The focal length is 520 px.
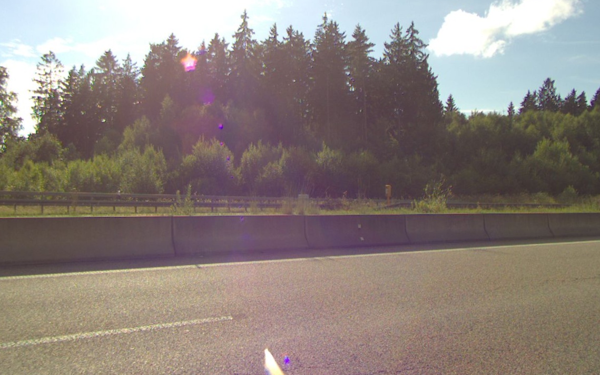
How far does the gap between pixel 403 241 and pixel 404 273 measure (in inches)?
214

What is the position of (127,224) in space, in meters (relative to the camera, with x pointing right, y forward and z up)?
(-3.50, 10.17, -0.72)

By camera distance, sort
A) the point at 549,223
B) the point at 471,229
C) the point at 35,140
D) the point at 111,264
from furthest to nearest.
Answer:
the point at 35,140 > the point at 549,223 > the point at 471,229 > the point at 111,264

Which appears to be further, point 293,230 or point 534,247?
point 534,247

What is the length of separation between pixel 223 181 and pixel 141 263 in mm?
42713

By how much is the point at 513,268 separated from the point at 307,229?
463 cm

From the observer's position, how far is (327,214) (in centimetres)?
1344

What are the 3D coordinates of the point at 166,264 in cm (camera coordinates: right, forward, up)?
(-243, 917, -133)

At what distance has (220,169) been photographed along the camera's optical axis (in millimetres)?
51679

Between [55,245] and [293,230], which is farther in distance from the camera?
[293,230]

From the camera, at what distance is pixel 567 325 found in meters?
6.25

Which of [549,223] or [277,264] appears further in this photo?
[549,223]

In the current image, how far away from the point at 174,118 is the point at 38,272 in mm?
68454

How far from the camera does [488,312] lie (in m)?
6.77

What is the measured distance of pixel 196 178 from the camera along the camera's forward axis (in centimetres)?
4865

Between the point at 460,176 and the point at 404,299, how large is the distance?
221 ft

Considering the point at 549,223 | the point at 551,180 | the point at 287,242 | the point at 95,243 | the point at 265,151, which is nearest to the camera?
the point at 95,243

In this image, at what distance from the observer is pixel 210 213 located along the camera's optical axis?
11.4m

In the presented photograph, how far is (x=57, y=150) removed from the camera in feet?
221

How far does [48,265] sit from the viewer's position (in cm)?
851

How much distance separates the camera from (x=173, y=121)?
6937 cm

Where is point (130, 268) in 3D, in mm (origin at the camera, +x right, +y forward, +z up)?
(-2937, 8682, -1343)

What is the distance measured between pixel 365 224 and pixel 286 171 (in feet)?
131
